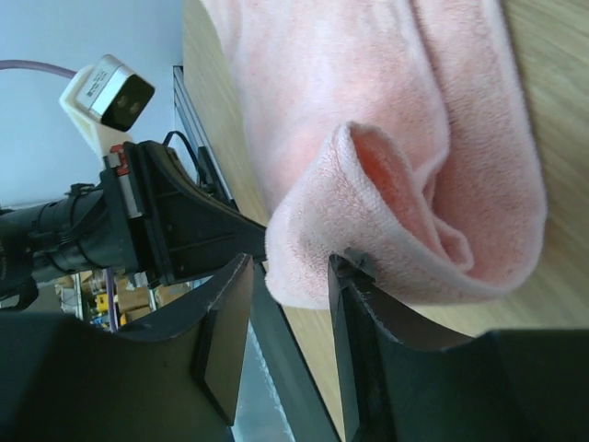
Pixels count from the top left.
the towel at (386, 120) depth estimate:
0.16 m.
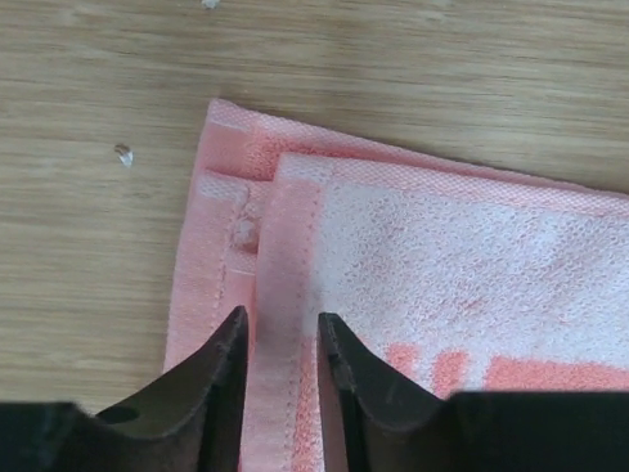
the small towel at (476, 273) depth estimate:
0.16 m.
